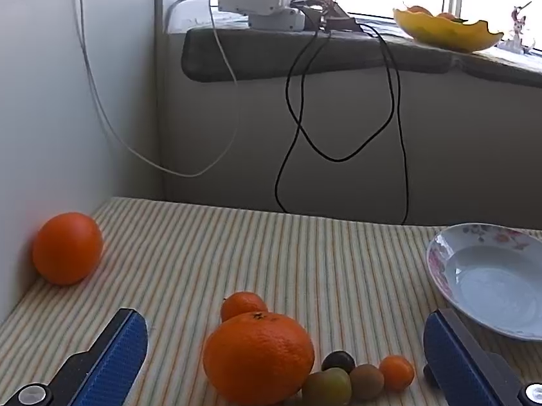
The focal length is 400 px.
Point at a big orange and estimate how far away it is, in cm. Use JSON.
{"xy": [259, 356], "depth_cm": 22.8}
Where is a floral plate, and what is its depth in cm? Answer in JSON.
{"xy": [505, 278], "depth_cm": 36.6}
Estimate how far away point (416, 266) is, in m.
0.39
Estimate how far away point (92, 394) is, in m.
0.07
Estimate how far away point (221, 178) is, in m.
0.67
